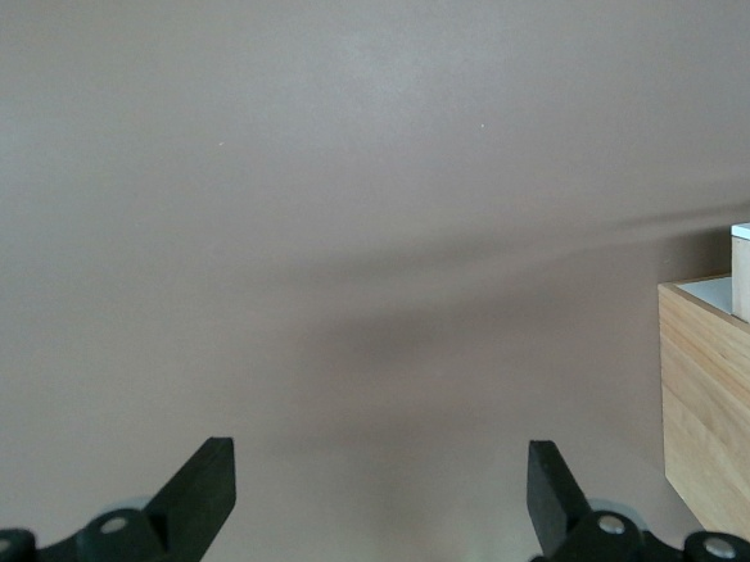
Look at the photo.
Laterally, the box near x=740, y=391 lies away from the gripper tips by 0.301 m to the right.
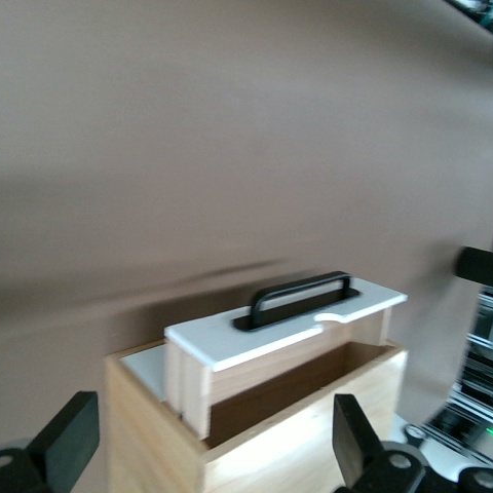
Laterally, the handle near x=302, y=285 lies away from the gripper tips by 0.076 m to the right.
